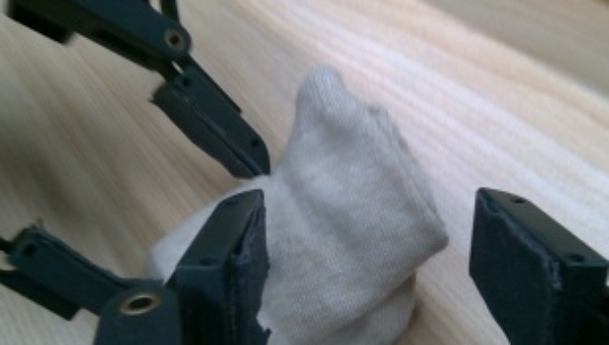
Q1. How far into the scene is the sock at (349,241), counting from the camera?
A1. I'd say 3.7 inches.

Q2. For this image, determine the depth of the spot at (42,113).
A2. About 7.9 inches.

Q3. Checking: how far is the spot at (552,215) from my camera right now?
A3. It's 5.1 inches away.

